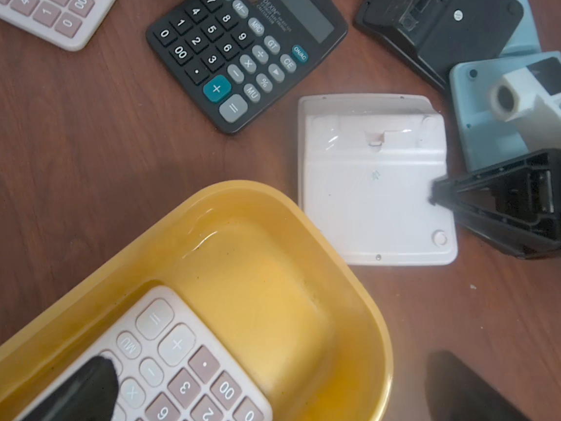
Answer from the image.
> In the image, does the yellow storage box at x=269, y=281 appear up or down from the white calculator at x=371, y=190?
down
> Express, in the camera's frame, the shift needed to bring the pink-keyed calculator at x=187, y=388 to the location of the yellow storage box at x=269, y=281: left/right, up/down, forward/back. In cm, please. Round it. Count left and up and forward as positive.
-5, 5, 5
> The pink-keyed calculator at x=187, y=388 is where the white calculator at x=371, y=190 has to end up. Which way does it move, left or right?
left
